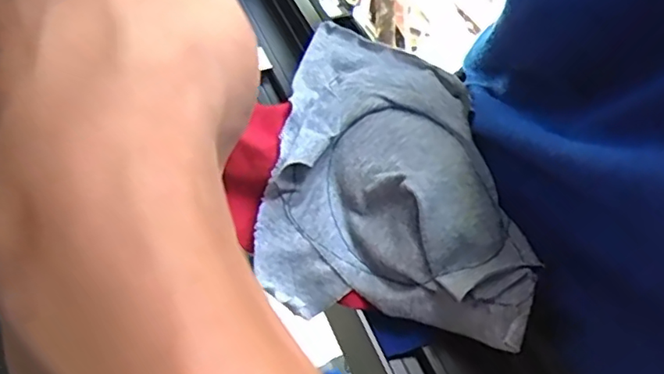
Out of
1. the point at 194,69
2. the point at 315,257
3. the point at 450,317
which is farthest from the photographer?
the point at 315,257

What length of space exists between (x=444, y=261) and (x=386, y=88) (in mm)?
90

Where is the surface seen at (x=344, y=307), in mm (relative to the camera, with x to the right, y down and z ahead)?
(5, 51, 245)

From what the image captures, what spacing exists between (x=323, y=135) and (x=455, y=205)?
0.068 m

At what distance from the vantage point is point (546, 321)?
22.0cm

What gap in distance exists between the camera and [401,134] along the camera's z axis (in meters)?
0.264

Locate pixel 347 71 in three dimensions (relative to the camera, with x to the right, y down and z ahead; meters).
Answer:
(0.008, -0.058, 0.292)

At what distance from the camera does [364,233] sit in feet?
0.826

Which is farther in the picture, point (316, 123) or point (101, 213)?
point (316, 123)

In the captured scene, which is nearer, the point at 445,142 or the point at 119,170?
the point at 119,170

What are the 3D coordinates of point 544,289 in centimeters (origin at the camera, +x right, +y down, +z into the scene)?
(8.2, 4.0, 22.4)

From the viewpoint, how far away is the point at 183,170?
0.099 meters

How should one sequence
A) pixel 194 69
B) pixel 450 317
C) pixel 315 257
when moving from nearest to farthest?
pixel 194 69, pixel 450 317, pixel 315 257

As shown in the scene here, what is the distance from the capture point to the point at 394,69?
0.947 ft

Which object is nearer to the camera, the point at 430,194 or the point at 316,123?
the point at 430,194

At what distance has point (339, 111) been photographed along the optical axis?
27.2 centimetres

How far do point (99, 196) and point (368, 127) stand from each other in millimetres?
191

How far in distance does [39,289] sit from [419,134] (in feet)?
0.652

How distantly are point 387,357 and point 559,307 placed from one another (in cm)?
7.0

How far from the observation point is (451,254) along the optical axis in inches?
9.14

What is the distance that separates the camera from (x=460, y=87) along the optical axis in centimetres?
28.7

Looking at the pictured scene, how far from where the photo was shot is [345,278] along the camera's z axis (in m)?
0.247

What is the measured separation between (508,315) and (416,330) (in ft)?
0.121
